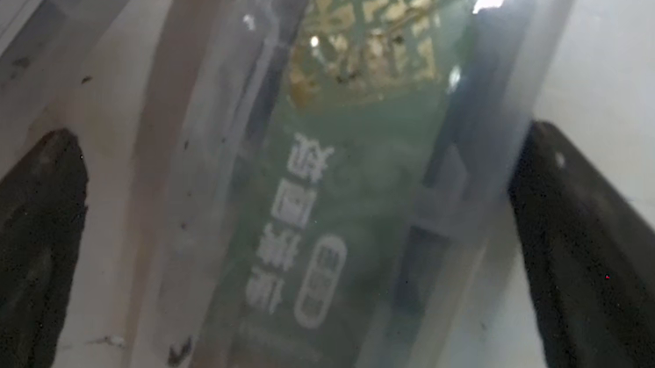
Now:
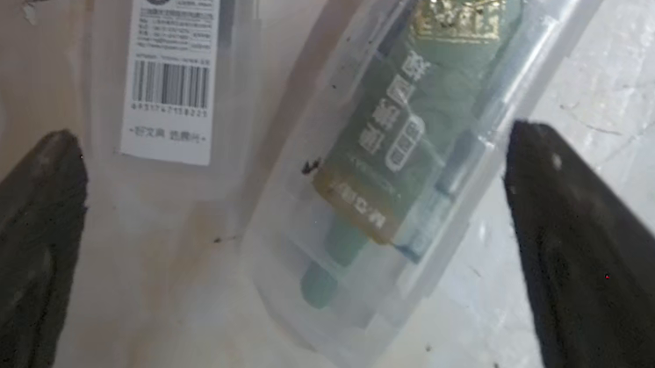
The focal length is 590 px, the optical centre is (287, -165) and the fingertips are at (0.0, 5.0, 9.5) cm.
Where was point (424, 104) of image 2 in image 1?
[337, 215]
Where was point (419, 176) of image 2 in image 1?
[355, 322]
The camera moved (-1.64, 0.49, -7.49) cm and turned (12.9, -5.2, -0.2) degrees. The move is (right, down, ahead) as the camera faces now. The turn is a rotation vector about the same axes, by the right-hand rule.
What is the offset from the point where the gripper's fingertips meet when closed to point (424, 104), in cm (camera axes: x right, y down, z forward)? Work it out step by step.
In image 1: (337, 215)
Lens distortion: small
Without the rotation = (337, 215) rotated by (-12.9, 5.2, 0.2) degrees = (406, 447)
Parallax in y = 447 - 104 = 343 px
Pixels from centre = 447 - (-165) = 612 px
Depth = (focal length * move down - pixels from centre * move ahead) / parallax = (590 * 0.49 - 612 * (-7.49)) / 343 = (289.1 - (-4583.88)) / 343 = 4872.98 / 343 = 14.2 cm
Right of the camera ≈ 3.3 cm
Down from the camera ≈ 6.1 cm
From the fingertips = (right, down, depth) - fingertips = (3.3, 6.1, 14.2) - (0.0, 5.0, 9.5) = (3.3, 1.1, 4.7) cm
Would closing now pinch that exact spot? no
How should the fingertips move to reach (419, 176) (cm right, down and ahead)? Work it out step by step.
In image 1: (355, 322)
Lens distortion: small
Without the rotation = (355, 322) rotated by (-12.9, 5.2, 0.2) degrees = (434, 615)
Parallax in y = 615 - 176 = 439 px
Pixels from centre = 615 - (-165) = 780 px
Depth = (focal length * move down - pixels from centre * move ahead) / parallax = (590 * 0.49 - 780 * (-7.49)) / 439 = (289.1 - (-5842.2)) / 439 = 6131.3 / 439 = 14.0 cm
Right of the camera ≈ 3.1 cm
Down from the camera ≈ 7.6 cm
From the fingertips = (right, down, depth) - fingertips = (3.1, 7.6, 14.0) - (0.0, 5.0, 9.5) = (3.1, 2.6, 4.5) cm
Would closing now pinch that exact spot? no
